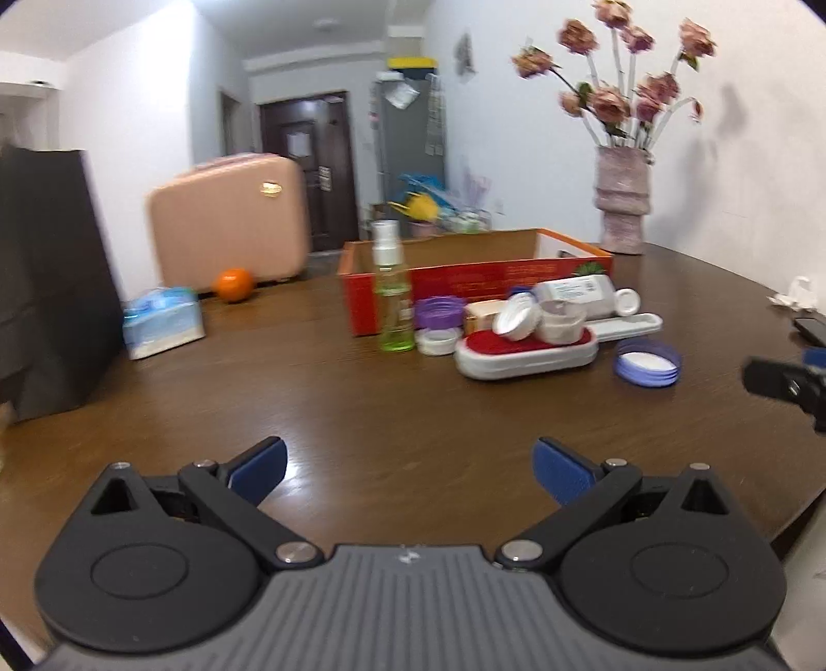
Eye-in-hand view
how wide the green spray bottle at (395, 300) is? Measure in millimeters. Looks like 35 millimeters.
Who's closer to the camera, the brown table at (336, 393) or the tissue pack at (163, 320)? The brown table, I think.
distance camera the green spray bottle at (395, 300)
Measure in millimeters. The green spray bottle at (395, 300) sits about 364 millimeters away.
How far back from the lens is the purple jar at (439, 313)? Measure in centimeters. 39.6 centimeters, roughly.
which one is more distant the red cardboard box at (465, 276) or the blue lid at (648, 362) The red cardboard box is further.
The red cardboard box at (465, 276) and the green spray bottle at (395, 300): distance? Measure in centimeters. About 9.1 centimeters.
